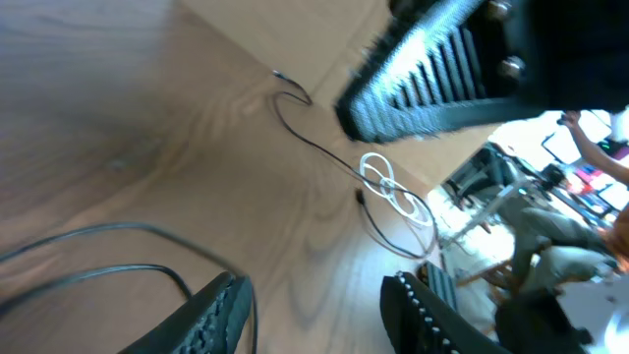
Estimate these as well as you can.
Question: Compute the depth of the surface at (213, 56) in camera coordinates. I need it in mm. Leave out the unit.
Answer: 662

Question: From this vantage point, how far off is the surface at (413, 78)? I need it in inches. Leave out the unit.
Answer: 4.2

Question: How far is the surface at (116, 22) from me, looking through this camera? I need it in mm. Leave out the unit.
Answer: 536

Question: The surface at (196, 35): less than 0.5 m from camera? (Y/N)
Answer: N

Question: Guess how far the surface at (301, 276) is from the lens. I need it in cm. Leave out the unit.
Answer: 37.5

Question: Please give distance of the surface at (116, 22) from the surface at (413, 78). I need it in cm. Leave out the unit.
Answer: 61.3

